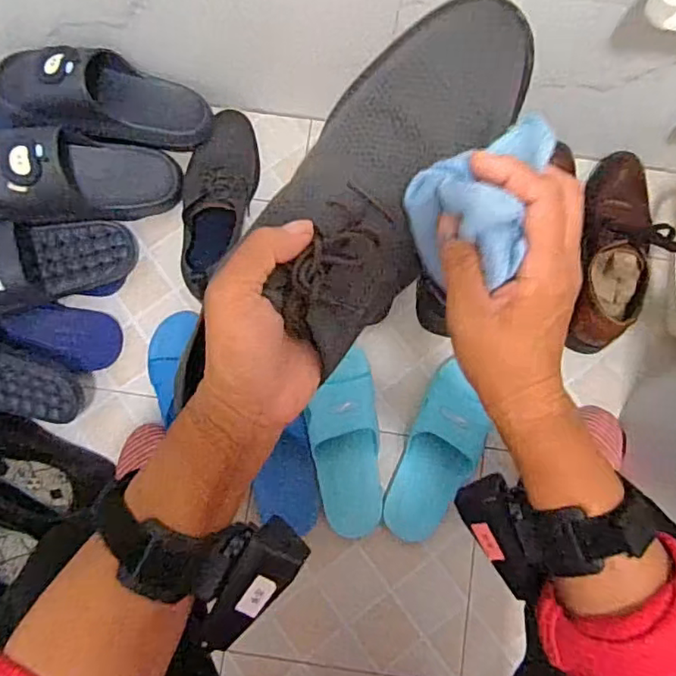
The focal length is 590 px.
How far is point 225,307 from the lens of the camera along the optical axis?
0.276 metres

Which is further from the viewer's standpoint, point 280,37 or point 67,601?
point 280,37

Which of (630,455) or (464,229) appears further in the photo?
(630,455)

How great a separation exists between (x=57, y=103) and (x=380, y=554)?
2.325ft

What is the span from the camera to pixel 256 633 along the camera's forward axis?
0.740 metres

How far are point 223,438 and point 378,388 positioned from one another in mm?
545

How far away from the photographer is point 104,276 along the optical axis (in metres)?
0.806

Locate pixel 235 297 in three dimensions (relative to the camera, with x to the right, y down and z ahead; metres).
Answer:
(-0.049, -0.019, 0.276)

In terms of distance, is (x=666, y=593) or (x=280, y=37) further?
(x=280, y=37)

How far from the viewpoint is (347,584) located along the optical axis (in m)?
0.770

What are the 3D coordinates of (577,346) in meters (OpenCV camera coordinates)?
(0.326, 0.012, 0.810)

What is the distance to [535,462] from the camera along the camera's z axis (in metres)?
0.311

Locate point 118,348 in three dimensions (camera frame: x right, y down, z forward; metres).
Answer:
(-0.313, 0.015, 0.827)

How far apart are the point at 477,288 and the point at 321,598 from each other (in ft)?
1.966

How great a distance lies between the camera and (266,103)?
0.890m

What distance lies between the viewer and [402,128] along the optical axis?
31.3 centimetres

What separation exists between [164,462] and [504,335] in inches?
7.20

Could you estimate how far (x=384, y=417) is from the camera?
31.90 inches

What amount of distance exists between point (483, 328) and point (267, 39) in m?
0.713

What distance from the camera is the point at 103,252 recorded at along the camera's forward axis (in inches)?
31.50

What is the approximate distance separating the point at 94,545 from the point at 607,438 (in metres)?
0.675
